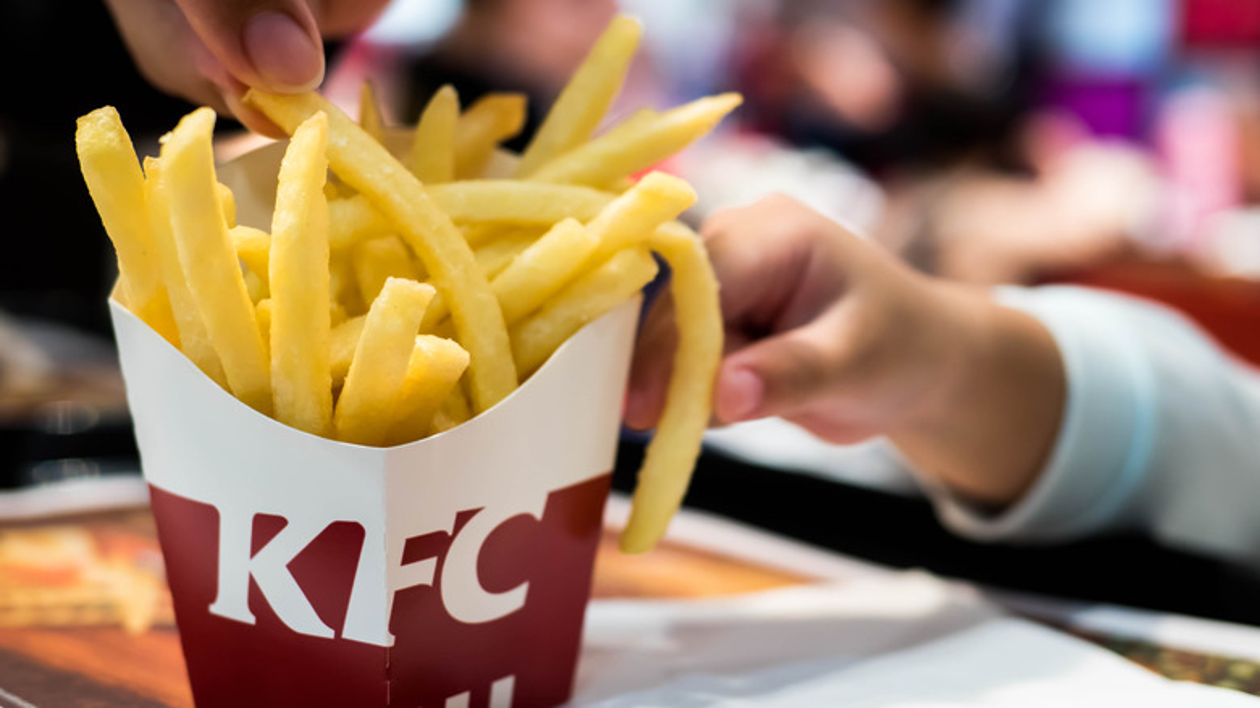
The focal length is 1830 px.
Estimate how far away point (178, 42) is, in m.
0.33
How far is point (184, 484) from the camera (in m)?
0.30
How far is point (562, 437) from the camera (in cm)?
31.0
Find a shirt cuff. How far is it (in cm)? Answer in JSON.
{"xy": [1084, 425], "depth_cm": 43.3}
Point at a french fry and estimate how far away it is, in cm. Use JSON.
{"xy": [679, 390], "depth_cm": 31.9}
